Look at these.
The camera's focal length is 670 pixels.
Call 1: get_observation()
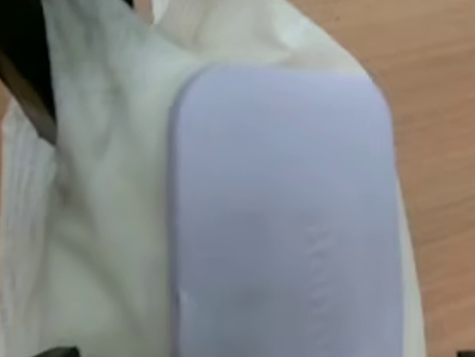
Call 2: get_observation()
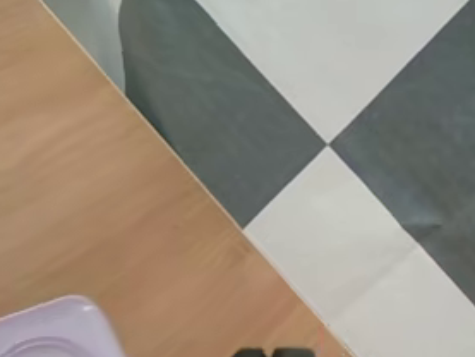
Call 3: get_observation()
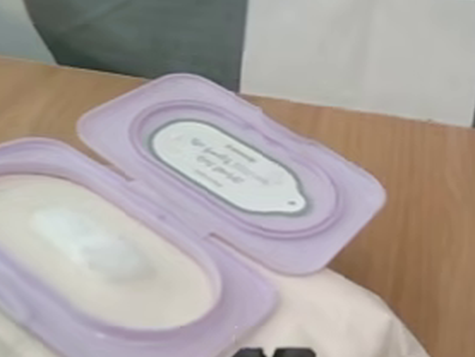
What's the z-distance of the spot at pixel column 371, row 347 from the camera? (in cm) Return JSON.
{"estimate_cm": 19.3}
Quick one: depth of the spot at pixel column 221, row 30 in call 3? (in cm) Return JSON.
{"estimate_cm": 44.4}
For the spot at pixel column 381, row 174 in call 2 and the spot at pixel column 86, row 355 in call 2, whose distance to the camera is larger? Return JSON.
{"estimate": "spot at pixel column 381, row 174 in call 2"}
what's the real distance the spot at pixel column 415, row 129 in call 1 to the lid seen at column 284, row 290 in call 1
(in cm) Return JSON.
{"estimate_cm": 15.9}
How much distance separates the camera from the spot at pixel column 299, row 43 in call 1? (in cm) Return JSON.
{"estimate_cm": 18.3}
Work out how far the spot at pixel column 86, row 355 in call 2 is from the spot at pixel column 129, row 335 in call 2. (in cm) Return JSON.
{"estimate_cm": 9.6}
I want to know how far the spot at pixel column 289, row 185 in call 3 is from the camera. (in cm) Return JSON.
{"estimate_cm": 24.9}
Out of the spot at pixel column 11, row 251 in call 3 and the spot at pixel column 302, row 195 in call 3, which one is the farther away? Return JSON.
{"estimate": "spot at pixel column 302, row 195 in call 3"}
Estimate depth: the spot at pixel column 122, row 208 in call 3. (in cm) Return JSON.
{"estimate_cm": 22.5}
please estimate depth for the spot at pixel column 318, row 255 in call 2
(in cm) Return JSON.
{"estimate_cm": 40.1}
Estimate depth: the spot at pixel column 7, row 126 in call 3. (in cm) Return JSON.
{"estimate_cm": 41.5}
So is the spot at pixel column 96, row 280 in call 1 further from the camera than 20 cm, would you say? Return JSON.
{"estimate": false}
